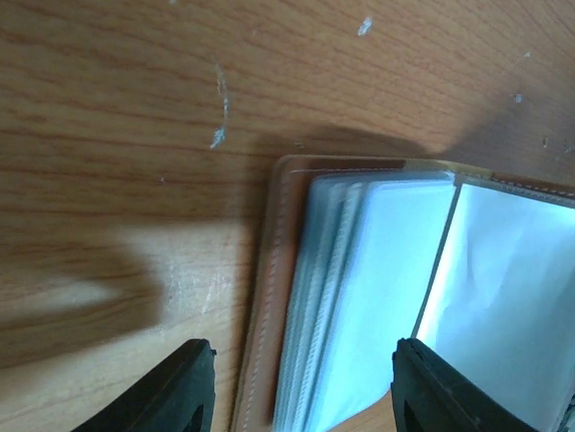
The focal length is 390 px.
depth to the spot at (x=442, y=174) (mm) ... 136
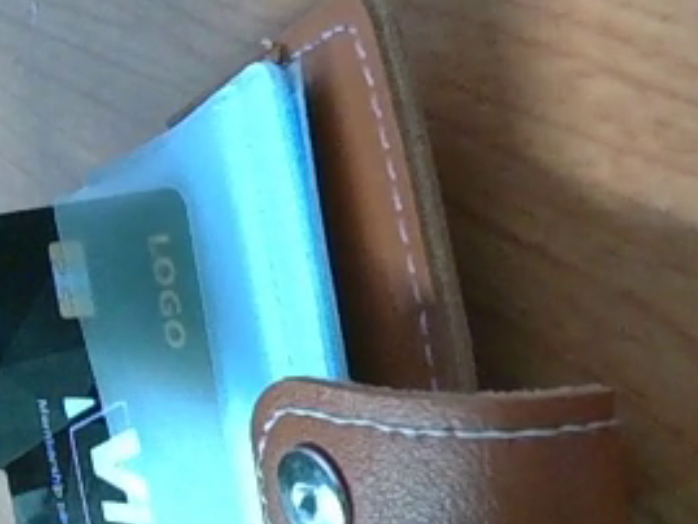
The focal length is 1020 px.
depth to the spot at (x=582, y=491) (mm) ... 77
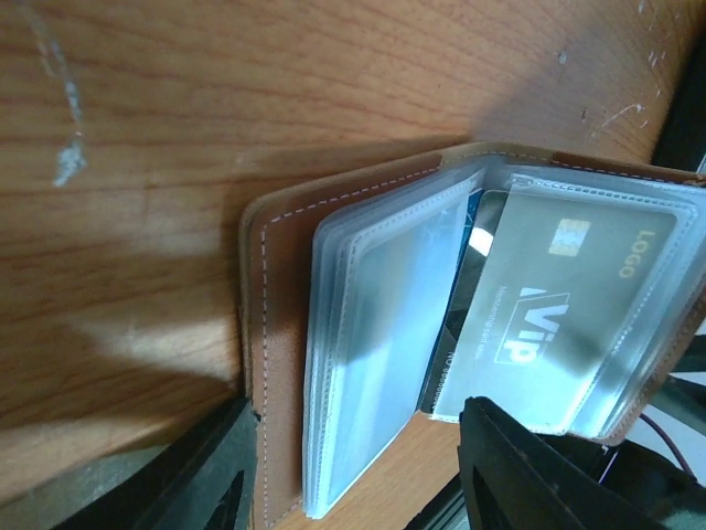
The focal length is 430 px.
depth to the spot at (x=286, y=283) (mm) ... 83
